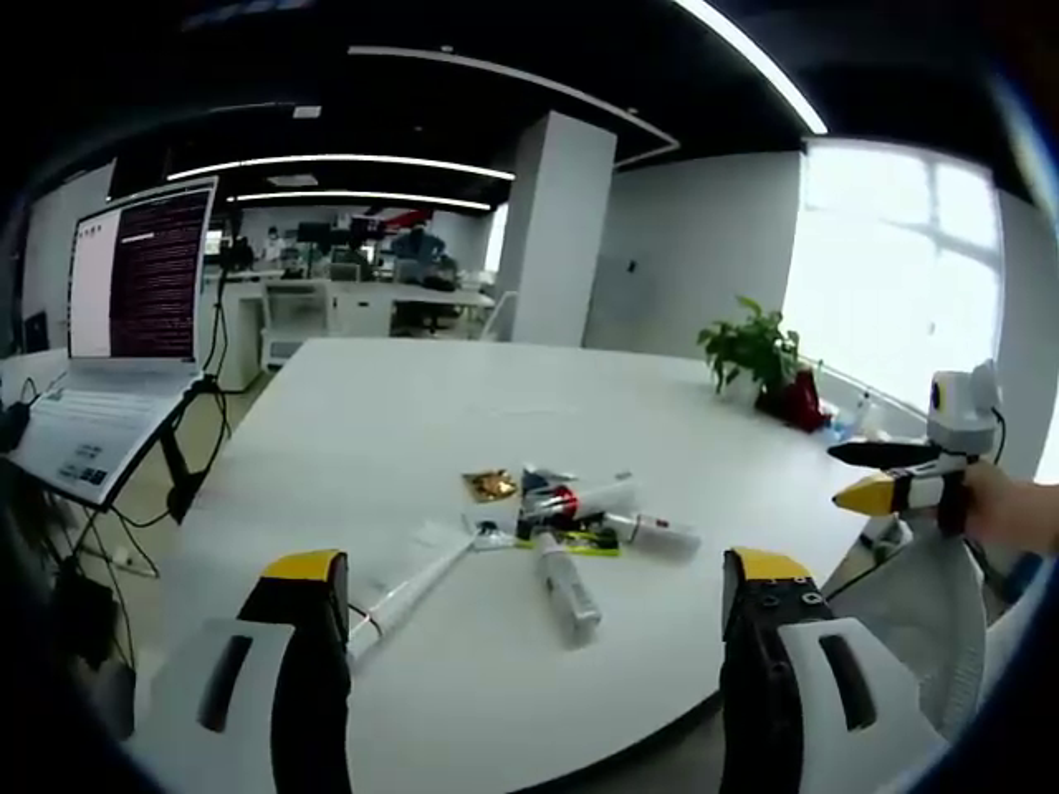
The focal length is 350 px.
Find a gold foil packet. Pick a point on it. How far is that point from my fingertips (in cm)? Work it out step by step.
Where the fingertips would meet: pixel (530, 532), depth ~ 12.4 cm
Gold foil packet: pixel (490, 487), depth ~ 44.3 cm
Ahead = object depth - fingertip depth = 44.3 - 12.4 = 31.9 cm
Right of the fingertips ~ -5.8 cm
Down from the fingertips ~ 6.7 cm
Distance = sqrt(ahead**2 + right**2 + down**2) = sqrt(31.9**2 + (-5.8)**2 + 6.7**2) = 33.1 cm
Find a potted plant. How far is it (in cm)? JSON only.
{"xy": [748, 351], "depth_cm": 92.9}
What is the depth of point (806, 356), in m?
1.98
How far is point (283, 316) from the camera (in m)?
1.57
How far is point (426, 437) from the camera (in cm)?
53.8
